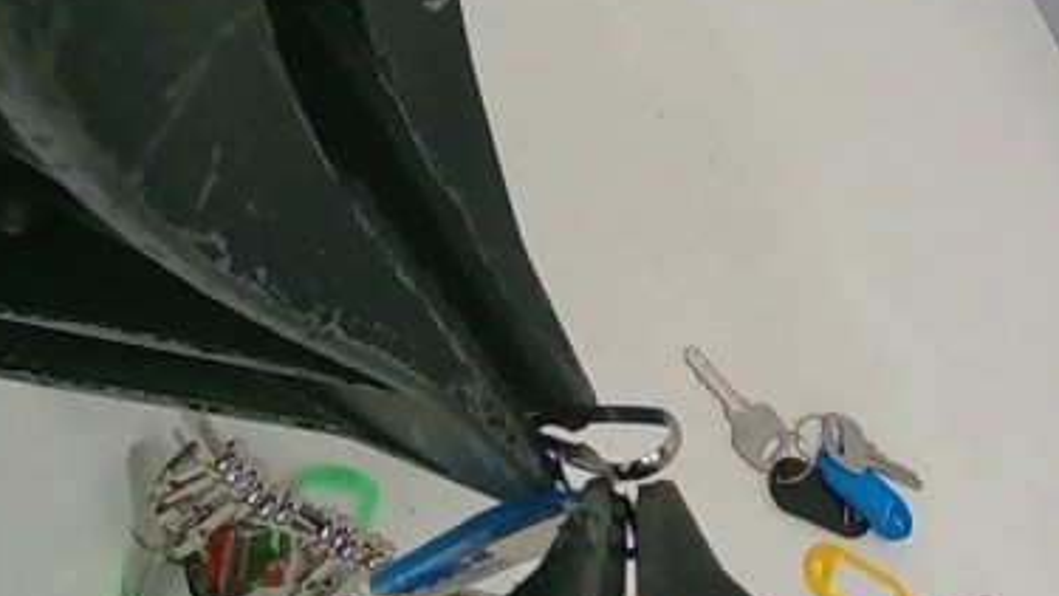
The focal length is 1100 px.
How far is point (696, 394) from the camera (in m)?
0.40
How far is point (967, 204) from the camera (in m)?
0.52
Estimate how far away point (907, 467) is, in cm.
44.2
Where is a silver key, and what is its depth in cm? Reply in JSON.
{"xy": [758, 430], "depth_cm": 40.5}
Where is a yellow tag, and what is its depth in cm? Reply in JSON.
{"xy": [826, 557], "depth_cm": 40.3}
